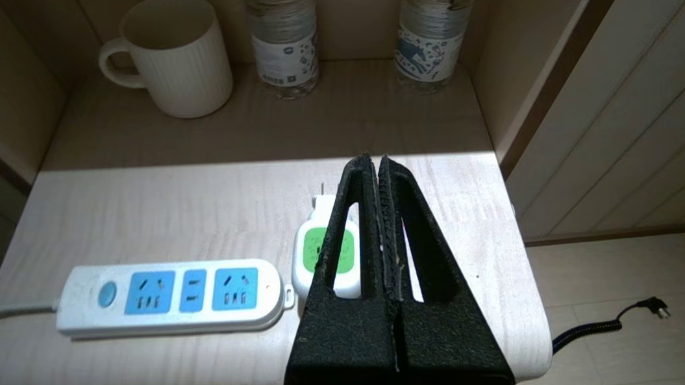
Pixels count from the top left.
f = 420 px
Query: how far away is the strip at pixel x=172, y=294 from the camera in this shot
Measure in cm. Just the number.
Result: 33.6
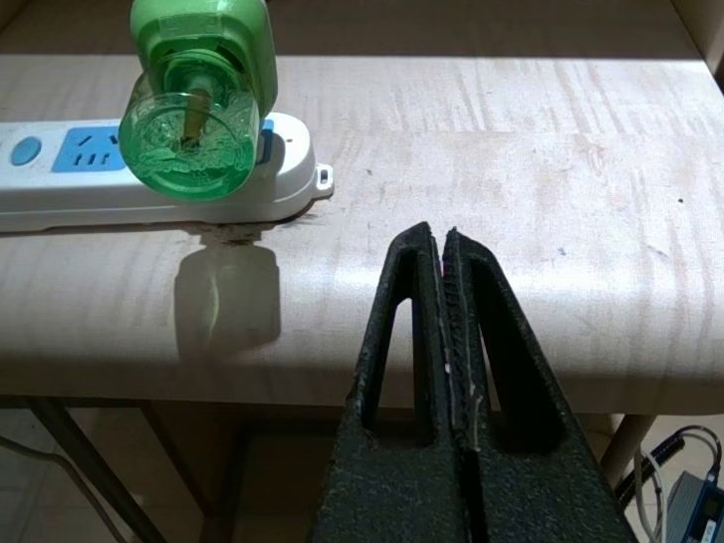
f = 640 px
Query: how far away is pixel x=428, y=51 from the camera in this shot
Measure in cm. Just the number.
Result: 40.9
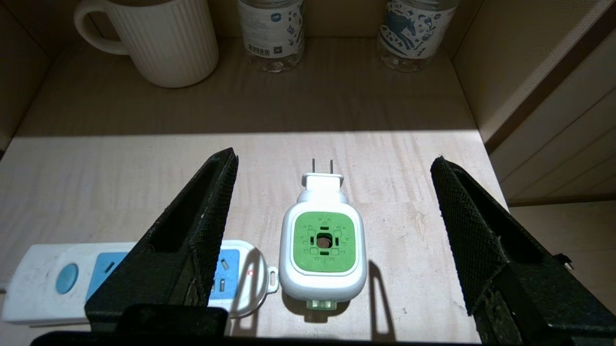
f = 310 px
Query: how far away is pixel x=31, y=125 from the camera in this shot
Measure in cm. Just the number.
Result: 32.0
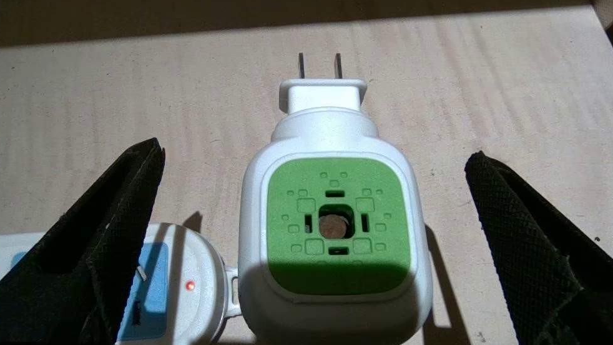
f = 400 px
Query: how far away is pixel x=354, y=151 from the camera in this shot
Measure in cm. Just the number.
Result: 10.7
